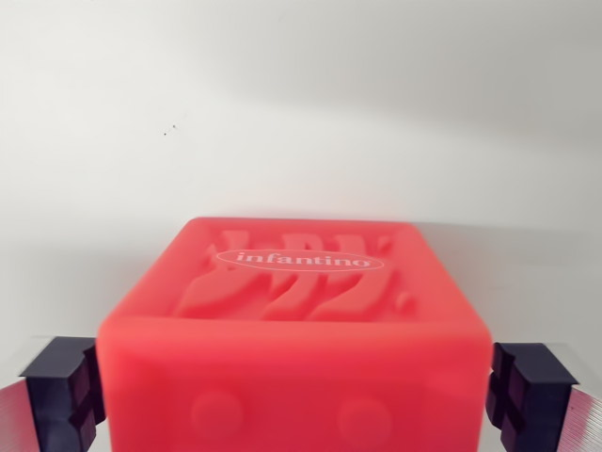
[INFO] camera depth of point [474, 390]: 0.07 m.
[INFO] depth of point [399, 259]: 0.10 m.
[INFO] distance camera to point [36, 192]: 0.11 m.
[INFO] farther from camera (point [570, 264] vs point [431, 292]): Point [570, 264].
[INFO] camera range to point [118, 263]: 0.12 m.
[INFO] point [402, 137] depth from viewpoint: 0.11 m.
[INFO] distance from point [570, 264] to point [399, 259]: 0.05 m.
